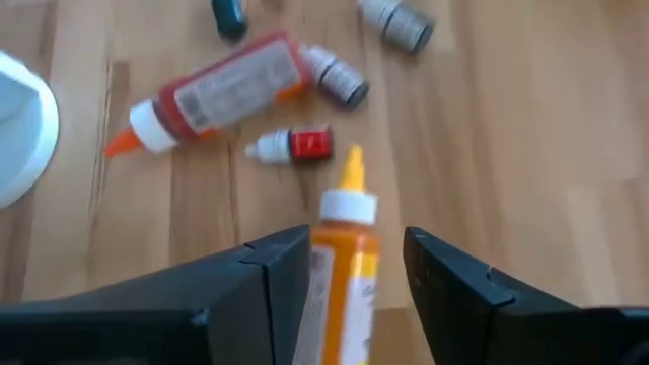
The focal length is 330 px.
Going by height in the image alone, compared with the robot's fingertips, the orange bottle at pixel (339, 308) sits lower.
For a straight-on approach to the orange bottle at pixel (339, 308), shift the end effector 0.7 cm to the left and 4.4 cm down.
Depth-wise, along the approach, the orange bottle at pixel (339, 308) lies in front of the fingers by 1.7 cm.
